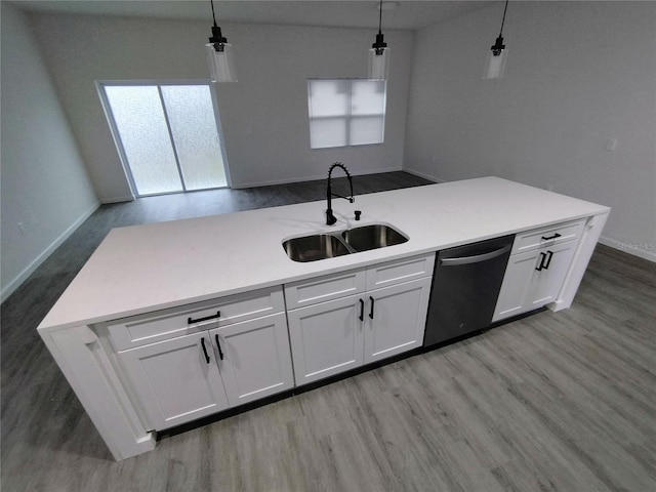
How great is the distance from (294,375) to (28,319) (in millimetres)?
2437

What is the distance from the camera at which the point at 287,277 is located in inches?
49.9

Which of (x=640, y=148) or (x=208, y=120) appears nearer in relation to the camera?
(x=640, y=148)

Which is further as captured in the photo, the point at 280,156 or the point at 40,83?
the point at 280,156

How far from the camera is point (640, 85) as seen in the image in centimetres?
279

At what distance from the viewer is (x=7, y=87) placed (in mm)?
3232

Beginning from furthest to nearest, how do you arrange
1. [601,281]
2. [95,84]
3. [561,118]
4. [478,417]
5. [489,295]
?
[95,84] > [561,118] > [601,281] > [489,295] > [478,417]

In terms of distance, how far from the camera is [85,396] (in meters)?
1.18

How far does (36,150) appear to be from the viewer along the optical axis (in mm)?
3561

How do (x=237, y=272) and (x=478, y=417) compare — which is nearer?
(x=237, y=272)

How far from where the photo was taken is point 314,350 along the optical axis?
1557 millimetres

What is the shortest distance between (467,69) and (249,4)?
3386mm

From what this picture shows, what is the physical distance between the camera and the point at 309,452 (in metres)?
1.42

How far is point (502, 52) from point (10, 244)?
4.62m

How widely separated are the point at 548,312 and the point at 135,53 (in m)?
6.17

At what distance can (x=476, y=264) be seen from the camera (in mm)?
1684

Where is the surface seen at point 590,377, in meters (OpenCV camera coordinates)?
(1.60, 0.80, 1.76)

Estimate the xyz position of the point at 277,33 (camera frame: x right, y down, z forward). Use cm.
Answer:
(-85, -356, 484)

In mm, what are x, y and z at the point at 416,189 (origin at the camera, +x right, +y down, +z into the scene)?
(734, -471, 2396)

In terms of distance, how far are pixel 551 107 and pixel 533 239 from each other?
9.38 feet

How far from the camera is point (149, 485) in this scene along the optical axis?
1.31m

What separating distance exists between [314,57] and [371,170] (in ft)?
8.11

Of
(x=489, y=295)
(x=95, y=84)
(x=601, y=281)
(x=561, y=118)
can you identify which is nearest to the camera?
(x=489, y=295)
